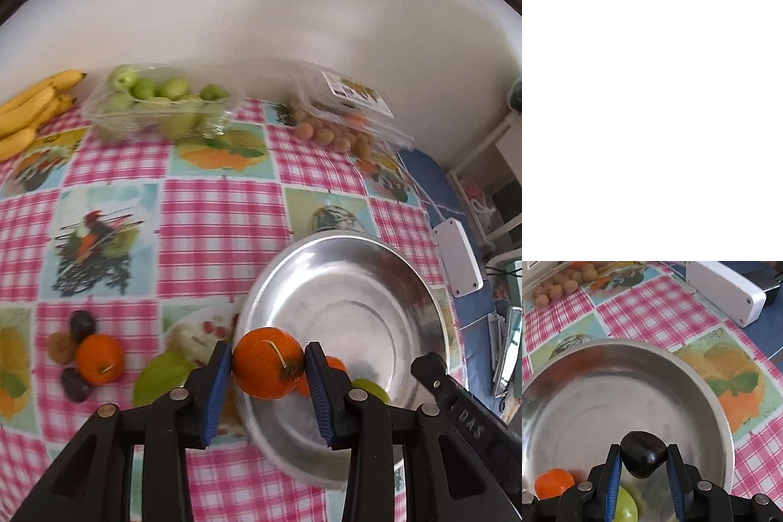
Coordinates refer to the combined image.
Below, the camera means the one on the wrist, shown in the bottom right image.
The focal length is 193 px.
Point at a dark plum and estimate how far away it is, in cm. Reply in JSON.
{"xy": [643, 457], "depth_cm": 10.4}
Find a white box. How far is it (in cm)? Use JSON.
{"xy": [726, 289], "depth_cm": 18.5}
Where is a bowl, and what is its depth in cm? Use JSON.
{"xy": [611, 386], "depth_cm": 20.4}
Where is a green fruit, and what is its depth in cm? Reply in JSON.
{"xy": [625, 511], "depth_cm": 13.1}
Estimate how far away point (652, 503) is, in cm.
15.8
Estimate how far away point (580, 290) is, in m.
0.29
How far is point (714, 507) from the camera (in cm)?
6.3
